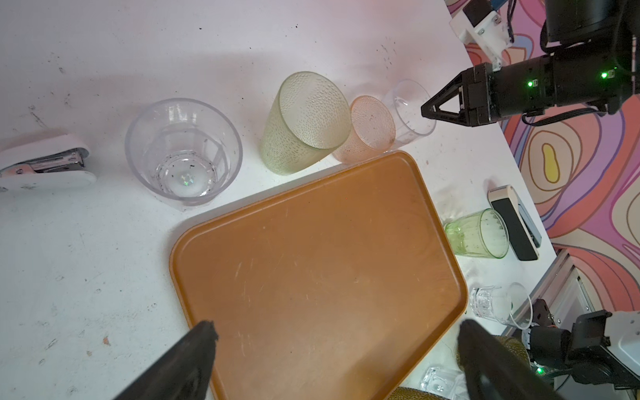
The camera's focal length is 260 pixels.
Is an orange-brown tray in the frame? Answer in JSON.
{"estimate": true}
Point to a white stapler, then give the depth in cm. Answer in JSON.
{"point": [39, 166], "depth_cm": 23}
What's the depth of the surface at [255, 340] in this frame in cm? No need to be exact. Answer in JSON.
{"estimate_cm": 29}
does the camera sit more than 20 cm from the surface at [200, 362]
Answer in JSON.
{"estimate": false}
